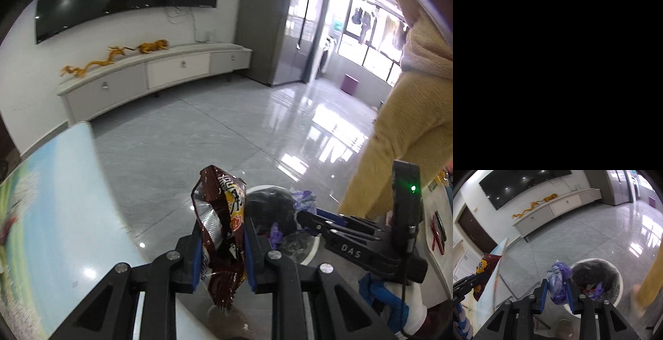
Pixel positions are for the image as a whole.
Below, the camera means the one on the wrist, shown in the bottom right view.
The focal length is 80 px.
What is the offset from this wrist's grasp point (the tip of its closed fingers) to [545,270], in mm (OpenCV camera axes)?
(-106, 53, 628)

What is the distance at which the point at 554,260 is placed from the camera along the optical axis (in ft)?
2.597

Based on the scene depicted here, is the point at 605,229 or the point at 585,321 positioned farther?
the point at 605,229

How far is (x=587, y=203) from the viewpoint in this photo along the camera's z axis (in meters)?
1.150

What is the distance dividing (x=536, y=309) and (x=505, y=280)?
3.801 feet

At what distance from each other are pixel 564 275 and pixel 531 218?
1.227m

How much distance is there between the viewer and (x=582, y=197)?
1.054m

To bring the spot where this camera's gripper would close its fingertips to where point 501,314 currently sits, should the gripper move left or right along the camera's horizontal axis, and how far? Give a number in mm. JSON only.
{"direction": "left", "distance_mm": 51}

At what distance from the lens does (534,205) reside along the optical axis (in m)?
1.096

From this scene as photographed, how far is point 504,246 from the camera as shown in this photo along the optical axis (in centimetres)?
32.5

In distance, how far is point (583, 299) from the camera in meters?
0.072

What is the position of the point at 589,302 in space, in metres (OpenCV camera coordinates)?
(0.031, 0.040, 0.066)

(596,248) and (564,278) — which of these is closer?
(564,278)

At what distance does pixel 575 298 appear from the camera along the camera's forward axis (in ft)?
0.248

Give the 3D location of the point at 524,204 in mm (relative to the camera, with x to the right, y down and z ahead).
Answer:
(-562, -1000, 1080)

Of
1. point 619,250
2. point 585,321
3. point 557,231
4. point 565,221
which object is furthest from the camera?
point 565,221

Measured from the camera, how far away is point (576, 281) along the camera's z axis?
33.2cm

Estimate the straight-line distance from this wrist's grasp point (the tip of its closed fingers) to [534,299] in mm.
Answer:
61

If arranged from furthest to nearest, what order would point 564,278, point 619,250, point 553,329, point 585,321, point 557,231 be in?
1. point 557,231
2. point 619,250
3. point 553,329
4. point 564,278
5. point 585,321

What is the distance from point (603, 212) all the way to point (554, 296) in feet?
4.789

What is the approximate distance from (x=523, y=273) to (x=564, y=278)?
33.37 inches

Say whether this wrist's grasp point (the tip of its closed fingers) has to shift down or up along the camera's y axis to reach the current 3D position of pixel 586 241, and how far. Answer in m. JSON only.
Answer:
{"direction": "up", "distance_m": 0.237}

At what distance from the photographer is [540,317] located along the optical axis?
19.39 inches

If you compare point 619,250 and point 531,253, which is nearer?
point 619,250

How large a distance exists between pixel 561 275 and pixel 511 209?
5.091ft

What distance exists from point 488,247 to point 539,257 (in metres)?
2.106

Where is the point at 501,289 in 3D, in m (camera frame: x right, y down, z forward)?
(-0.767, 0.385, 0.878)
